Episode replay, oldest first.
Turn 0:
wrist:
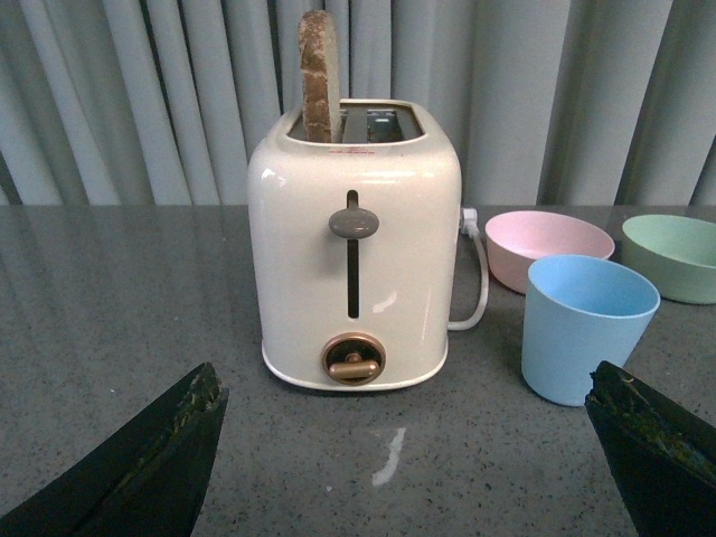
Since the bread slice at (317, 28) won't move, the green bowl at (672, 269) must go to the left in the image to meet it.
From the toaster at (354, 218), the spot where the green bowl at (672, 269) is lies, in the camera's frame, 28 cm to the right, 2 cm down and 18 cm forward.
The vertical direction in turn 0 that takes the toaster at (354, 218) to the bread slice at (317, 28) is up.
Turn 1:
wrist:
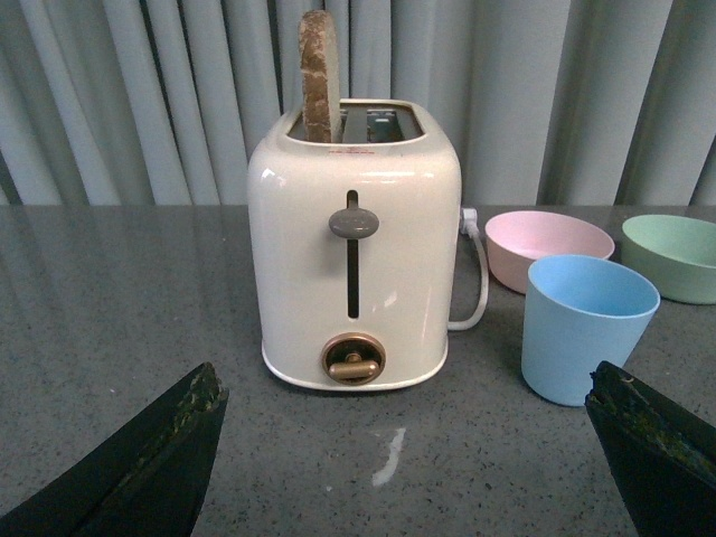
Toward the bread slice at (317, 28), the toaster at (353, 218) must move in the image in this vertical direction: up.
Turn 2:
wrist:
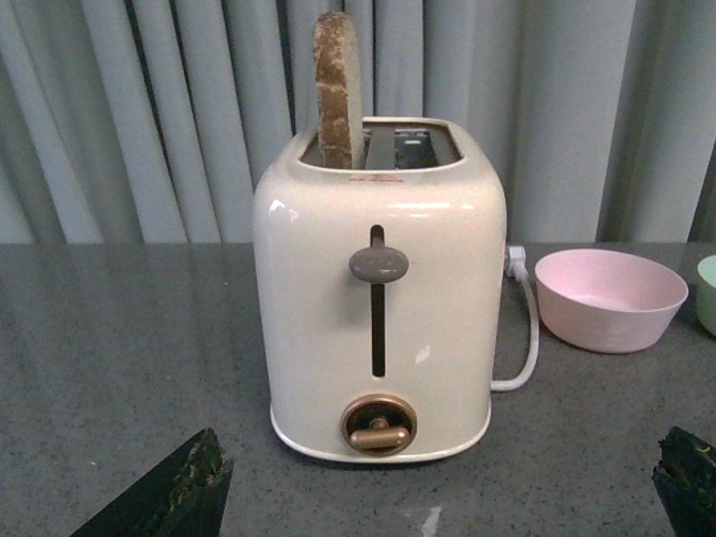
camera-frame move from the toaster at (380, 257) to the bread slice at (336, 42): 2 cm to the left, 12 cm up and 6 cm forward
